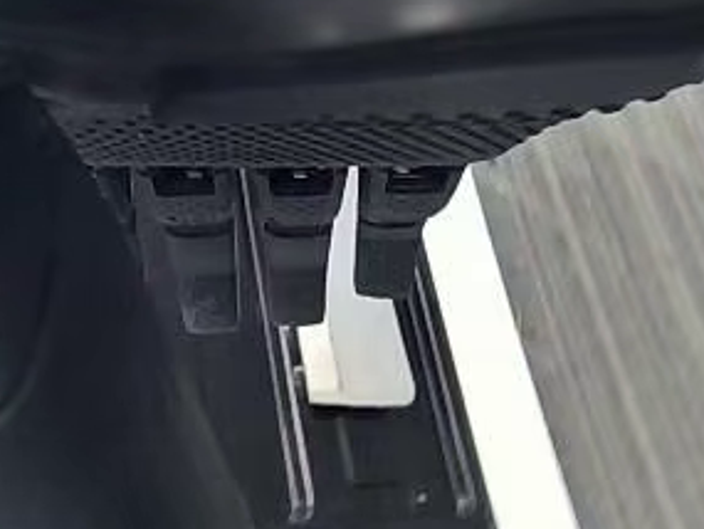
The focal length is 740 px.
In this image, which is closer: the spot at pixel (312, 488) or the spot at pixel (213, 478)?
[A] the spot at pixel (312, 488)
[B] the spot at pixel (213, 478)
B
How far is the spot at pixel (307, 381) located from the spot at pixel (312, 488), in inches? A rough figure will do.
3 inches
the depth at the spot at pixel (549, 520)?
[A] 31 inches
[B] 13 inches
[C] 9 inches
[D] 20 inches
A
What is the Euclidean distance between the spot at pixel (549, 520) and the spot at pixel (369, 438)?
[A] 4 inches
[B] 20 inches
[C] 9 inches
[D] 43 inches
C
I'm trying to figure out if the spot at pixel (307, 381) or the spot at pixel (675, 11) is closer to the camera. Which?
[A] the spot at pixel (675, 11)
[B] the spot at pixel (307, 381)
A
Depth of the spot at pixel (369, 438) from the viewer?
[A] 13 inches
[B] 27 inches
B
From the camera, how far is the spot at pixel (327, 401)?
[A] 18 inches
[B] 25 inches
B
